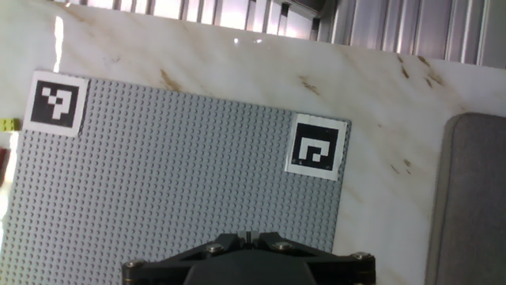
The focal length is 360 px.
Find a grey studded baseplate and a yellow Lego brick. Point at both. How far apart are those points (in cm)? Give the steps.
Grey studded baseplate: at (168, 177), depth ≈ 42.3 cm
Yellow Lego brick: at (9, 123), depth ≈ 41.5 cm
Gap in the image plane ≈ 19.2 cm
Depth gap = 42.3 - 41.5 = 0.8 cm
Distance = sqrt(gap in the image plane^2 + depth gap^2) = sqrt(19.2^2 + 0.8^2) = 19.2 cm
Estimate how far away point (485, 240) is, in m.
0.40
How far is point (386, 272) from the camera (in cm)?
42.1
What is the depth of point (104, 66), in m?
0.43
